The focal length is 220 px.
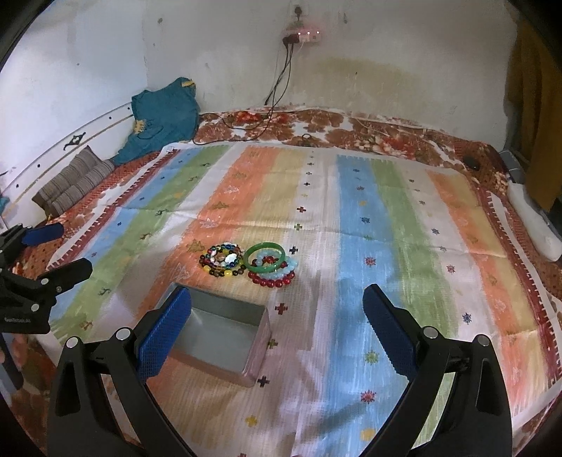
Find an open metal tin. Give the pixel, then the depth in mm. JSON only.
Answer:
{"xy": [220, 338], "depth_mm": 268}

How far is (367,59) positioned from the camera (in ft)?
2.216

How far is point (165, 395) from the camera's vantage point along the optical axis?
0.624 ft

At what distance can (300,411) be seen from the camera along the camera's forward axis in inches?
7.36

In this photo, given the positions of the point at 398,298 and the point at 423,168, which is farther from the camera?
the point at 423,168

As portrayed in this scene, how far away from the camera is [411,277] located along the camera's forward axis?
13.01 inches

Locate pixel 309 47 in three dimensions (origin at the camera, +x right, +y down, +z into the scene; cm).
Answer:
(12.7, -81.9, 70.6)

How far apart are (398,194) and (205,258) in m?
0.503

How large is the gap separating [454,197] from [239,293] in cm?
67.4

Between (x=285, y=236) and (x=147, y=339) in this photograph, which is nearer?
(x=147, y=339)

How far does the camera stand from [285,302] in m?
0.314

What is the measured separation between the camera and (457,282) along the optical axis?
309 millimetres

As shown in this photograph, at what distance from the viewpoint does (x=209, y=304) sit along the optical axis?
282 millimetres

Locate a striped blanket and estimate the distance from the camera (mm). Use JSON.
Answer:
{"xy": [379, 218], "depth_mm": 449}

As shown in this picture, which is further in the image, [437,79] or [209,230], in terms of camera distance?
[437,79]

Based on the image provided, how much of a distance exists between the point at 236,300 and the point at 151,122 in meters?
1.036

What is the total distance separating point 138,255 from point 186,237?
116mm

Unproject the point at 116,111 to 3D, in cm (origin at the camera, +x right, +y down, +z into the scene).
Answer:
(-91.1, -65.2, 79.4)

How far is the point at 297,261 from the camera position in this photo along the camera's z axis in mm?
367
